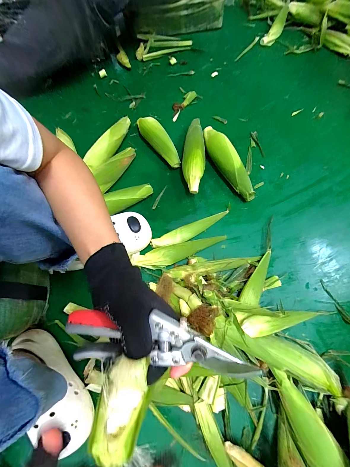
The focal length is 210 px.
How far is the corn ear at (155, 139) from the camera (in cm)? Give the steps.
Opposite edges: (139, 118), (180, 166)
Physical size parallel to the image plane ≈ 20.2 cm
Size in pixels = sqrt((180 - 139)^2 + (166 - 118)^2) = 63 px
Depth = focal length * physical size / size in pixels = 210 * 20.2 / 63 = 67.3 cm
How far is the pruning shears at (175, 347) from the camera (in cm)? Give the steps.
Opposite edges: (74, 352), (261, 373)
Physical size parallel to the image plane ≈ 18.9 cm
Size in pixels = sqrt((261 - 74)^2 + (373 - 352)^2) = 188 px
Depth = focal length * physical size / size in pixels = 210 * 18.9 / 188 = 21.1 cm
